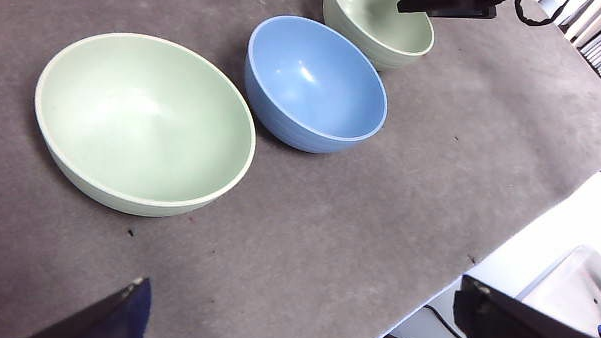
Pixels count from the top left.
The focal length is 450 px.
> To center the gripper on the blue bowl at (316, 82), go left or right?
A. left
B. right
B. right
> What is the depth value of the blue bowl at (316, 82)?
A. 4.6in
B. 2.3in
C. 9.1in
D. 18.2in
D. 18.2in
